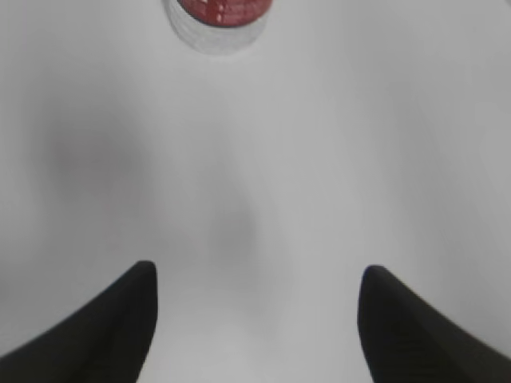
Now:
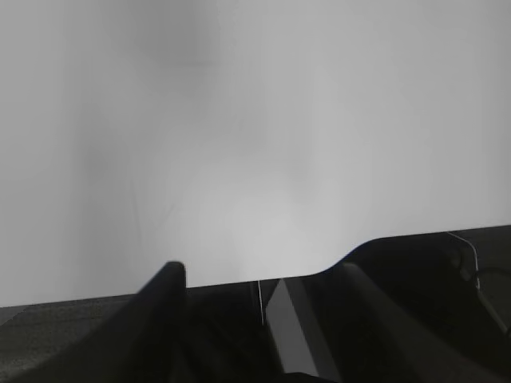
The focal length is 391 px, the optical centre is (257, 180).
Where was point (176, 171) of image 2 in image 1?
out of view
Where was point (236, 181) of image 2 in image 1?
out of view
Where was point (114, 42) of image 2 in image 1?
out of view
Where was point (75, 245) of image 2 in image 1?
out of view
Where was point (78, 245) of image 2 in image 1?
out of view
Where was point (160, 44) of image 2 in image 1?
out of view
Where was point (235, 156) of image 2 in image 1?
out of view
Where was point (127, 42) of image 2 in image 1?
out of view
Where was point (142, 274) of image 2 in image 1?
out of view
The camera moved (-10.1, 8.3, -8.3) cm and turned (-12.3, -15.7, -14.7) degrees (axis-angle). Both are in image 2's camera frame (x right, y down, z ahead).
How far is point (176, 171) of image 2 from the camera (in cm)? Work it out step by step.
In image 1: out of view, so can't triangulate
Estimated depth ≈ 29.8 cm
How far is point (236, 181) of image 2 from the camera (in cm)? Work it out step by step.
In image 1: out of view, so can't triangulate
Estimated depth ≈ 29.3 cm
